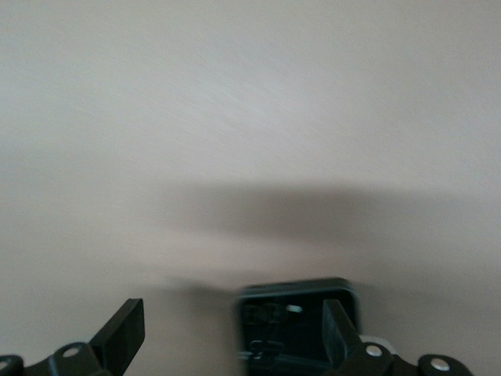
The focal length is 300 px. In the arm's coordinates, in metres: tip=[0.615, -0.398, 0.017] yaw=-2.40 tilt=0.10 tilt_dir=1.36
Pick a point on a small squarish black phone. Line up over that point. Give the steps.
Small squarish black phone: at (293, 325)
Going straight down, the gripper lands at: (240, 283)
Error right in the picture ≈ 0.033 m
Error up in the picture ≈ -0.019 m
Picture right, in the arm's axes = (cos(yaw), sin(yaw)) = (cos(-2.40), sin(-2.40)) = (-0.737, -0.675)
Picture up, in the arm's axes = (-sin(yaw), cos(yaw)) = (0.675, -0.737)
Move = error right · picture right + error up · picture up = 0.033 · (-0.737, -0.675) + (-0.019) · (0.675, -0.737) = (-0.037, -0.008) m
Target = tip + move = (0.615, -0.398) + (-0.037, -0.008) = (0.578, -0.406) m
Length of the move = √((-0.037)² + (-0.008)²) = 0.038 m
Lined up already (within 0.02 m)? 0.038 ≥ 0.02, so no
